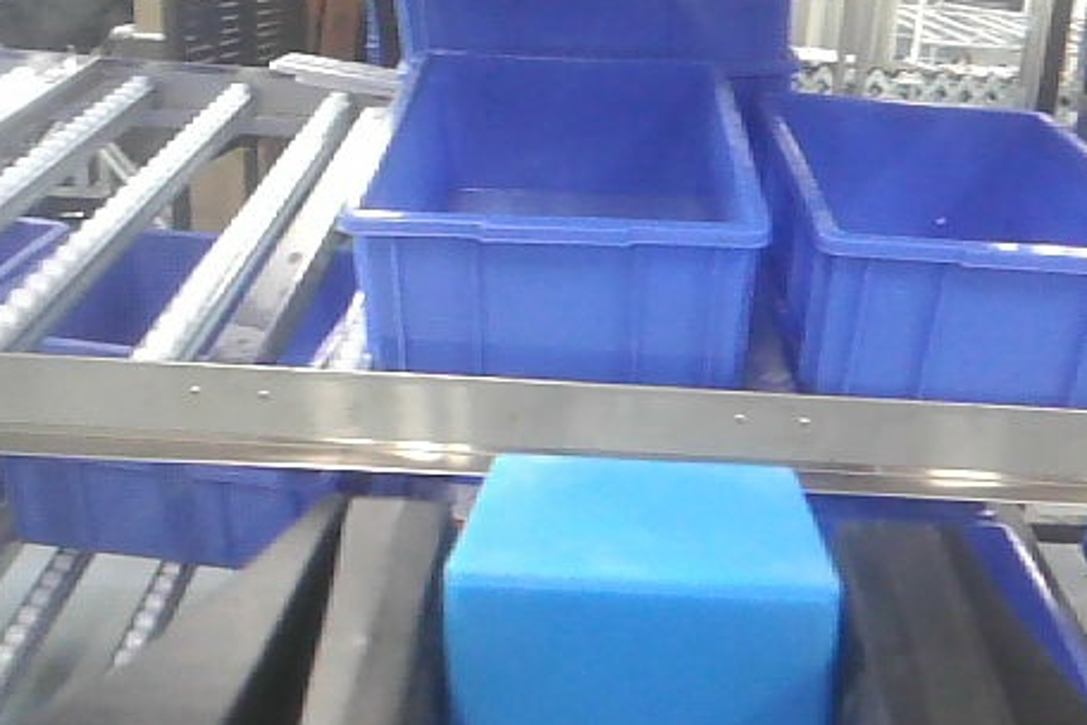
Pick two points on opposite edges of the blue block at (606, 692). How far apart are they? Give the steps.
Physical size ≈ 3.1 cm
Edge pixels: (448, 685), (827, 703)
Size in pixels = √((827 - 448)² + (703 - 685)²) = 379 px
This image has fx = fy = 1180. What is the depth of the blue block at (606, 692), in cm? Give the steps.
Depth = focal length · physical size / size in pixels = 1180 · 3.1 / 379 = 9.7 cm
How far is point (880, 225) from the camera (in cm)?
138.5
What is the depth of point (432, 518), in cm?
10.4
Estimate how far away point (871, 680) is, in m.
0.087
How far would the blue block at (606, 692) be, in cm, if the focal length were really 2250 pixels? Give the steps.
Depth = focal length · physical size / size in pixels = 2250 · 3.1 / 379 = 18.4 cm
